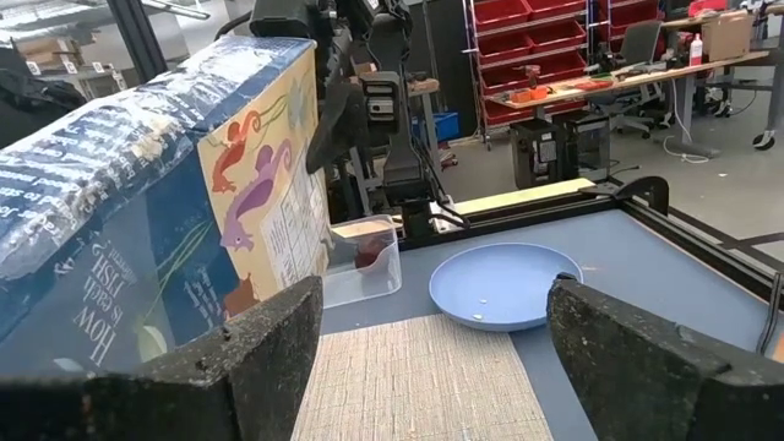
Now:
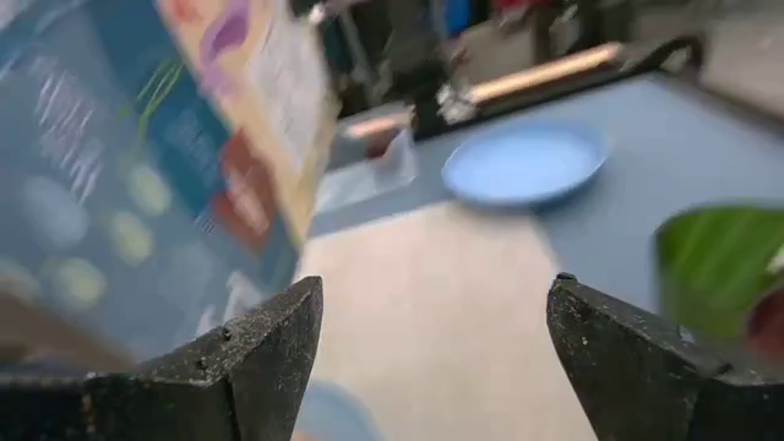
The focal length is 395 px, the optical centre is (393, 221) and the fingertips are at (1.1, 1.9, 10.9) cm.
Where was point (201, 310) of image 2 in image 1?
out of view
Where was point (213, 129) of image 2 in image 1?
[221, 281]
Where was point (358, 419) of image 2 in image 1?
out of view
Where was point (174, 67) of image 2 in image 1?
[200, 233]
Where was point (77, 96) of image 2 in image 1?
[116, 271]
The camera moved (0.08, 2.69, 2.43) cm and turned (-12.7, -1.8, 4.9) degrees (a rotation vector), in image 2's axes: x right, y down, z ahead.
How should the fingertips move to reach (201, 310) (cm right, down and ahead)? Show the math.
Same point in image 1: out of view, so can't triangulate
Estimated depth ≈ 14.4 cm
Right of the camera = (x - centre x) * depth / focal length = (201 - 393) * 14.4 / 395 = -7.0 cm
Down from the camera = (y - centre y) * depth / focal length = (310 - 221) * 14.4 / 395 = 3.2 cm
From the fingertips = (right, down, depth) - fingertips = (-7.0, 3.2, 14.4) - (1.1, 1.9, 10.9) = (-8.1, 1.3, 3.5) cm
Between the fingers? no
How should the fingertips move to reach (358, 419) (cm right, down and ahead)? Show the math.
Same point in image 1: out of view, so can't triangulate
Estimated depth ≈ 25.3 cm
Right of the camera = (x - centre x) * depth / focal length = (358 - 393) * 25.3 / 395 = -2.2 cm
Down from the camera = (y - centre y) * depth / focal length = (419 - 221) * 25.3 / 395 = 12.7 cm
From the fingertips = (right, down, depth) - fingertips = (-2.2, 12.7, 25.3) - (1.1, 1.9, 10.9) = (-3.3, 10.8, 14.4) cm
Between the fingers? no
